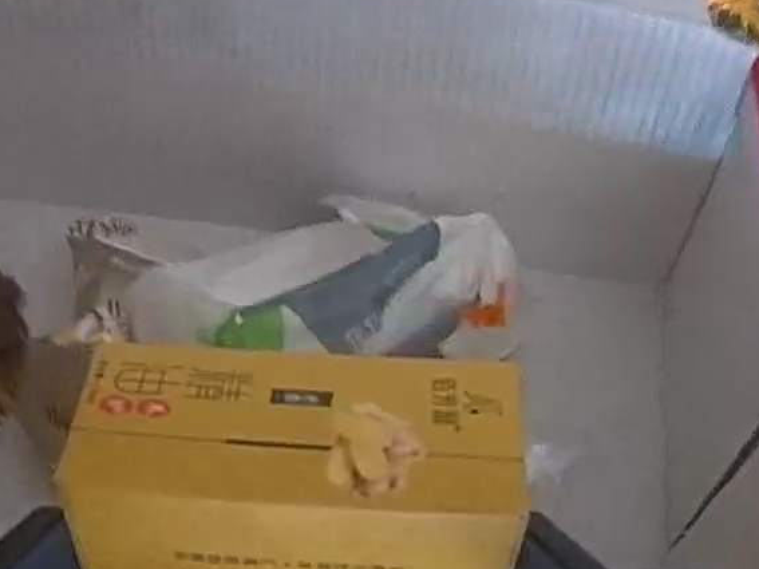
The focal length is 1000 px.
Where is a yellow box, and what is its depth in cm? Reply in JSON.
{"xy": [313, 481], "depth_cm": 12.5}
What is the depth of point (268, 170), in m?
0.32
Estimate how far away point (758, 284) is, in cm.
23.1
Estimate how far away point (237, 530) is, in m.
0.13
